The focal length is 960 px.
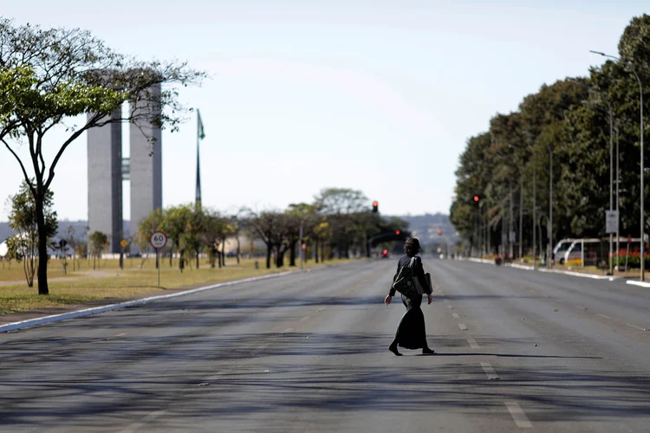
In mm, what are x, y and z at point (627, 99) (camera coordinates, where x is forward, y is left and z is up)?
(57906, -18316, 7101)

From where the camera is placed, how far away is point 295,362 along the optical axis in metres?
13.7

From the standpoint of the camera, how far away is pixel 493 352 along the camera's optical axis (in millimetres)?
14922

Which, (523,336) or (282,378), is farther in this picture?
(523,336)

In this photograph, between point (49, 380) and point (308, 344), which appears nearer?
point (49, 380)

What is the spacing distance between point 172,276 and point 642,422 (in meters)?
52.9

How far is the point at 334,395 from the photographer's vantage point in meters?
10.5

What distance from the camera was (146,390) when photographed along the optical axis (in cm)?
1103

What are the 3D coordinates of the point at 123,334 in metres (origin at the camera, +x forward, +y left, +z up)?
(19.22, 4.04, -2.37)

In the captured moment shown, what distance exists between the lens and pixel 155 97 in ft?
121

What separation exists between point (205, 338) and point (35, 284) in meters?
29.6

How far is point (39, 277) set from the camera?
3378cm

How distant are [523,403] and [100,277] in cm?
4873

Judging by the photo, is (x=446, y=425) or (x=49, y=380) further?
(x=49, y=380)

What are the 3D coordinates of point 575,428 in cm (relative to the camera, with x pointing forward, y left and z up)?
(846, -221, -187)

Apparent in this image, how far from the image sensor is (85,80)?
116 feet

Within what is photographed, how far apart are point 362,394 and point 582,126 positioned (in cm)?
5754

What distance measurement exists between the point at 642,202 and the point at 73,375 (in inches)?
1508

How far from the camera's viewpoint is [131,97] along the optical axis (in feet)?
119

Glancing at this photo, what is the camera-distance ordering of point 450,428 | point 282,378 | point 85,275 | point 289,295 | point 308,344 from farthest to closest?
point 85,275 → point 289,295 → point 308,344 → point 282,378 → point 450,428

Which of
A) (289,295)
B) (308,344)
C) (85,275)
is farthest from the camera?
(85,275)

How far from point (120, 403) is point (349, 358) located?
15.4 ft

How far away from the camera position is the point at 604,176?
208ft
